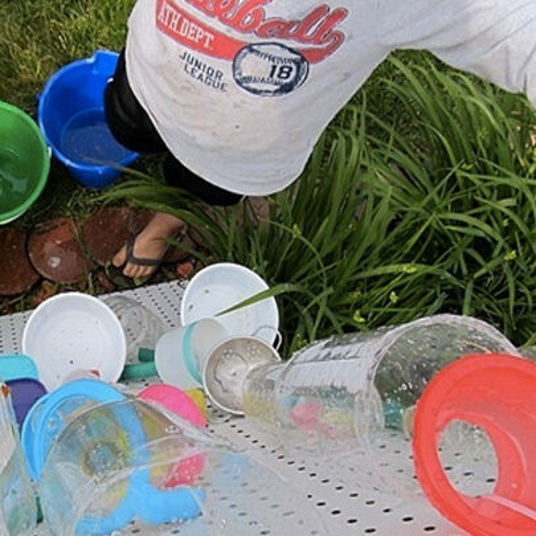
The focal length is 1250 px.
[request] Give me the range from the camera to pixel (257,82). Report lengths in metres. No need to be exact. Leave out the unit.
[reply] 1.90
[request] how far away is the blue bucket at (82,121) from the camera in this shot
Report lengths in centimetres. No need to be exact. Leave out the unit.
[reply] 249
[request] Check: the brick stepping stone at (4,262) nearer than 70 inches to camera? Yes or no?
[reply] No.
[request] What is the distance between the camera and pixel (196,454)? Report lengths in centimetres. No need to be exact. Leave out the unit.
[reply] 160
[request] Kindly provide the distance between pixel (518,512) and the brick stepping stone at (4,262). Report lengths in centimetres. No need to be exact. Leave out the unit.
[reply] 126
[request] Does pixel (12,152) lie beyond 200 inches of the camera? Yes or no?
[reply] No.
